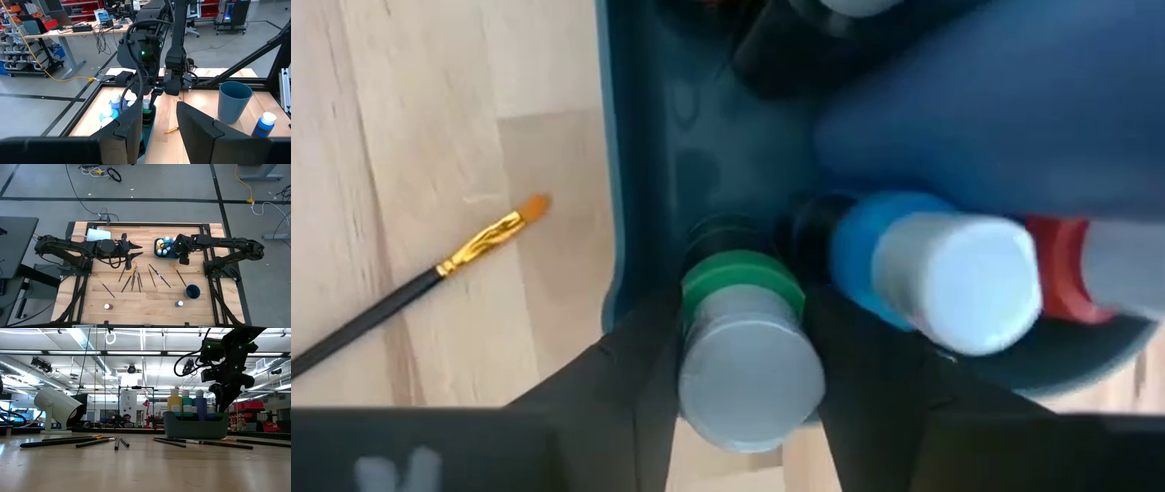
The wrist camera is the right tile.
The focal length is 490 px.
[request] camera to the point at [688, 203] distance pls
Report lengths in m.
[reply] 0.186m
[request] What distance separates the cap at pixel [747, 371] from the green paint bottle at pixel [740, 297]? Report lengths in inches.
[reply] 0.6in
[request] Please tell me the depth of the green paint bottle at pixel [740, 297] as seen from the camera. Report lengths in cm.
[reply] 9.8cm
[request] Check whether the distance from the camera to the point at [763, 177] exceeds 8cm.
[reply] yes
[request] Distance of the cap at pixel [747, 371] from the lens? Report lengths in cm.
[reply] 8.8cm
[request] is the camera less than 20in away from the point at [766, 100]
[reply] yes
